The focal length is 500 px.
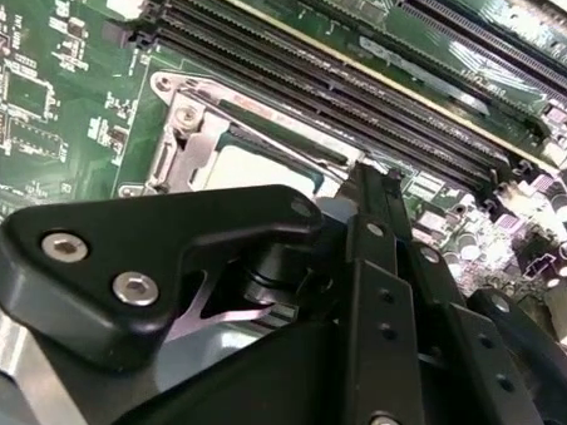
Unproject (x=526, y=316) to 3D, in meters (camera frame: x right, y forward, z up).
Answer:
(0.058, 0.112, -0.025)

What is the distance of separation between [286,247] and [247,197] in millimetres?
14

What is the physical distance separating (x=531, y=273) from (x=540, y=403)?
124 mm

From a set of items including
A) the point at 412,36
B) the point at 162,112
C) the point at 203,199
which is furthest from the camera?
the point at 162,112

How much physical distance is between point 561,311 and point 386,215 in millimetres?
132

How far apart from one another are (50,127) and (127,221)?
139 mm

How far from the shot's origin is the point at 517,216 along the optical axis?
0.587 feet

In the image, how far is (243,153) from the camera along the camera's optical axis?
0.188m

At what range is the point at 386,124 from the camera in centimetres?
18.1

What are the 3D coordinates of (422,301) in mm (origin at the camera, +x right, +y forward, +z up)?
(30, 103, -19)

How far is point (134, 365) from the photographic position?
0.073m

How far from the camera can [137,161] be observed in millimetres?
207

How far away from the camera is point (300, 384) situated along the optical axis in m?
0.074

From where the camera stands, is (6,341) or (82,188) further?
(82,188)

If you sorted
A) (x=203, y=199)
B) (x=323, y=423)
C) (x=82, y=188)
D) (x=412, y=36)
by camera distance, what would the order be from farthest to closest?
1. (x=82, y=188)
2. (x=412, y=36)
3. (x=203, y=199)
4. (x=323, y=423)

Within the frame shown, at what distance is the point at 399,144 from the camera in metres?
0.182

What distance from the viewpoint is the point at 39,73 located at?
0.189 m

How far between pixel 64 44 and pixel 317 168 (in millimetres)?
99

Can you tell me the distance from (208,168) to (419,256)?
0.104m

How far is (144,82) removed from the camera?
18.6cm

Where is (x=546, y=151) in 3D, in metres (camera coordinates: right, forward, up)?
(0.088, 0.158, 0.021)

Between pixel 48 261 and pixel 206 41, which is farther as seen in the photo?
pixel 206 41

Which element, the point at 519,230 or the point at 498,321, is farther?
the point at 519,230
